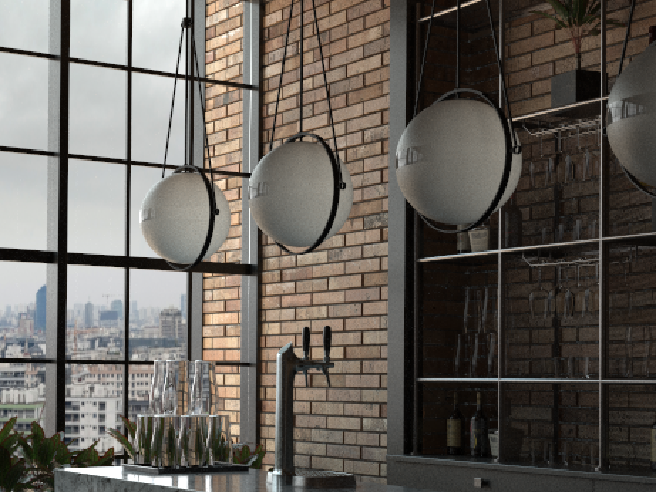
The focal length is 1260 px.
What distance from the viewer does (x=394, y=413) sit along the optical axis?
20.0 ft

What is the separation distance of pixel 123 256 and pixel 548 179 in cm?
231

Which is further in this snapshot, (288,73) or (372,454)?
(288,73)

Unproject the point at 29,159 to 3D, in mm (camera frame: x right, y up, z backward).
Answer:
(-1531, 445, -6418)

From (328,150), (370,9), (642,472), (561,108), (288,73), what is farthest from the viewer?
(288,73)

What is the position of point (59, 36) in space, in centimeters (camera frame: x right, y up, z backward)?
(-139, 108, -652)

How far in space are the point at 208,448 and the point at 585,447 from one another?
1.67m

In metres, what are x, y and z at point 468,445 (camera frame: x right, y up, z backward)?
(0.69, -0.99, -6.28)

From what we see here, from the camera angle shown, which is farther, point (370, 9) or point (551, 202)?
point (370, 9)

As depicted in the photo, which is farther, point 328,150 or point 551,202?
point 551,202

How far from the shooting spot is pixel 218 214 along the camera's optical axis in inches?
178

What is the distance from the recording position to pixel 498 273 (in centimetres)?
621

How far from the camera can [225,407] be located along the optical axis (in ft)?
23.0

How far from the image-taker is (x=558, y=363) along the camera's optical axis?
5481mm

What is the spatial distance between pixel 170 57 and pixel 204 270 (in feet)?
3.88

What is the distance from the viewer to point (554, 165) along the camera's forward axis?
552cm

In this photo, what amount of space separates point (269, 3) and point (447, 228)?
182 cm

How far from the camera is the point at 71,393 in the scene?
21.1 feet

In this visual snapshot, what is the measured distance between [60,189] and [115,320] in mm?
759

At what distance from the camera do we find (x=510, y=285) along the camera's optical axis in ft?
20.2

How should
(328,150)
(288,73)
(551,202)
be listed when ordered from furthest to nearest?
(288,73)
(551,202)
(328,150)

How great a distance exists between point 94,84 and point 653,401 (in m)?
3.27

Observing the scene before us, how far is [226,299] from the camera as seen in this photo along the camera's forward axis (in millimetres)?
7069
